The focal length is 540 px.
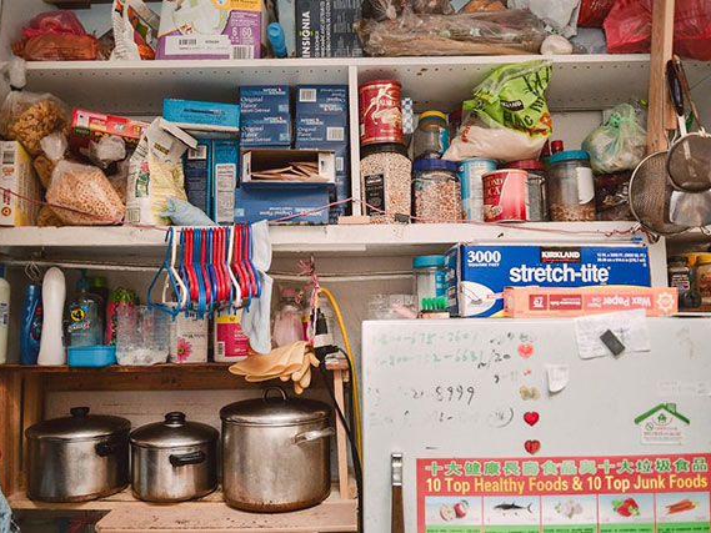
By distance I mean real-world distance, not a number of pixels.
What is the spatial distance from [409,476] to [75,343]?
1114 millimetres

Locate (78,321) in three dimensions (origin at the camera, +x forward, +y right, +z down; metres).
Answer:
(1.66, -0.86, 0.17)

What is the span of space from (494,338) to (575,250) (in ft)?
1.56

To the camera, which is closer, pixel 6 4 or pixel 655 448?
pixel 655 448

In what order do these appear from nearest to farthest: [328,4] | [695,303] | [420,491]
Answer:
[420,491], [695,303], [328,4]

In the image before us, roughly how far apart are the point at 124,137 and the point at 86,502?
1.06m

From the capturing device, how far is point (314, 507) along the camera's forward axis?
58.8 inches

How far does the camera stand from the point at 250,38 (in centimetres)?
165

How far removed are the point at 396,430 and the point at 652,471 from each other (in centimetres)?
56

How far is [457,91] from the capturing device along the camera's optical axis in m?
1.82

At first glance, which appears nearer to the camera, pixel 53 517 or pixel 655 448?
pixel 655 448

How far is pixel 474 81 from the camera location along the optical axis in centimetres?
174

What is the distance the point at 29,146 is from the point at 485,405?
1.48 metres

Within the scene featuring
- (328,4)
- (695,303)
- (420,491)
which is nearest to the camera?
(420,491)

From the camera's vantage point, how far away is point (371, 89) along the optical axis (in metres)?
1.65

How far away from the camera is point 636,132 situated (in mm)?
1652

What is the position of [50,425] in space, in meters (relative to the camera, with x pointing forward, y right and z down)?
(1.57, -0.89, 0.46)

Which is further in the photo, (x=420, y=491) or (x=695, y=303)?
(x=695, y=303)

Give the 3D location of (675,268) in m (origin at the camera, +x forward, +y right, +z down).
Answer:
(1.68, 0.99, 0.01)

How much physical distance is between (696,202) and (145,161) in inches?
60.4

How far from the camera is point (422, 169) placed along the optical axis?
165 cm

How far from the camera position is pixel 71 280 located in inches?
75.2

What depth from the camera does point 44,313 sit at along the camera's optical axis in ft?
5.43
